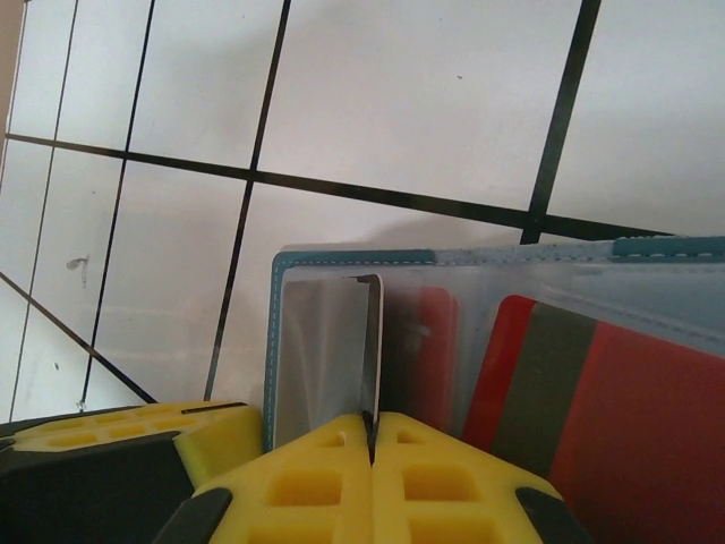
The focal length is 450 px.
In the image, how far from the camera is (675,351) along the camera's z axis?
0.251 feet

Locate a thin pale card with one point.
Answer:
(377, 340)

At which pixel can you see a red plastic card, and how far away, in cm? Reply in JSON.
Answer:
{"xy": [590, 418], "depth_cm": 8.3}

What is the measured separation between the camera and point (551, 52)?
97 mm

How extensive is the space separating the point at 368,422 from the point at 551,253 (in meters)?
0.051

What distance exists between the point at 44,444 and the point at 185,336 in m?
0.072

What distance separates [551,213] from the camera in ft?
0.313

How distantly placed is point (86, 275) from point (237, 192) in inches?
5.09

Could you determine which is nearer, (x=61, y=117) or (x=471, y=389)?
(x=471, y=389)

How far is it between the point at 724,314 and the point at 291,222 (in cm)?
11.1

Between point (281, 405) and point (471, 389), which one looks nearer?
point (471, 389)

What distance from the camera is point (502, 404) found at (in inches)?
3.67

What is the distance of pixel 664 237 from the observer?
8.2cm

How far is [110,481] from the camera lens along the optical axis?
9.8 centimetres

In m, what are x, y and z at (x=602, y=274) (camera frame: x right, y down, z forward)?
(0.047, 0.000, 0.087)

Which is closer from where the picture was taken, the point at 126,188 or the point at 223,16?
the point at 223,16

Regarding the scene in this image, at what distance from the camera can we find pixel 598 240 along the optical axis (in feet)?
0.294

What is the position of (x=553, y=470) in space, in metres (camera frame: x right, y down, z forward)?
(0.037, 0.038, 0.087)

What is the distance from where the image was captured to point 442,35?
4.50 inches
